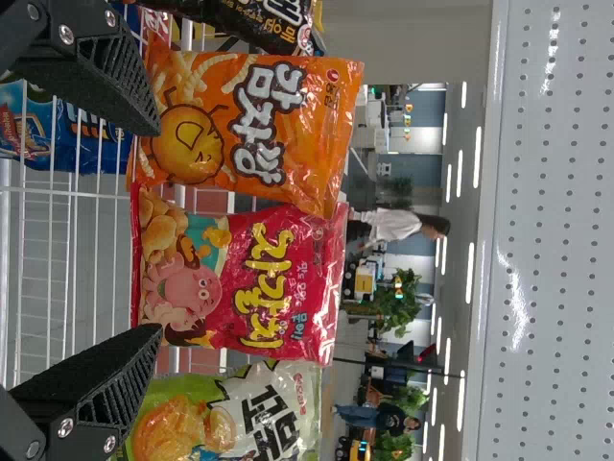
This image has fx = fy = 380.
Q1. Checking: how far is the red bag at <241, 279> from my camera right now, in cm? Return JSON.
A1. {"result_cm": 36.2}

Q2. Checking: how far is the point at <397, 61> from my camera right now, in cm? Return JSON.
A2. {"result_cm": 194.4}

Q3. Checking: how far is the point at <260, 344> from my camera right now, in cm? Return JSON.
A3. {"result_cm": 37.4}

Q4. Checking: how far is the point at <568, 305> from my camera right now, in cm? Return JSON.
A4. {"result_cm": 33.7}

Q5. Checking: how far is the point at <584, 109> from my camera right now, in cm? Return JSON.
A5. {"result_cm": 33.9}

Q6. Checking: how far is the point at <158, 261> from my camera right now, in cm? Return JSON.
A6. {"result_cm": 35.9}

